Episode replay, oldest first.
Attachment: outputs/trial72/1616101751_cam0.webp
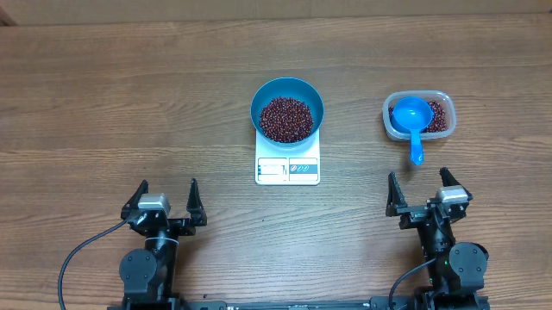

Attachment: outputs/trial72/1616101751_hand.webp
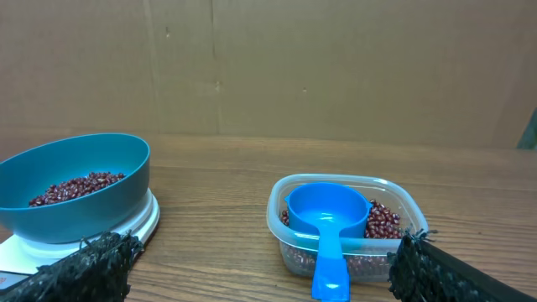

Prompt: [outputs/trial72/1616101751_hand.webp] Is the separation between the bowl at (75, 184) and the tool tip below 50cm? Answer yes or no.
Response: yes

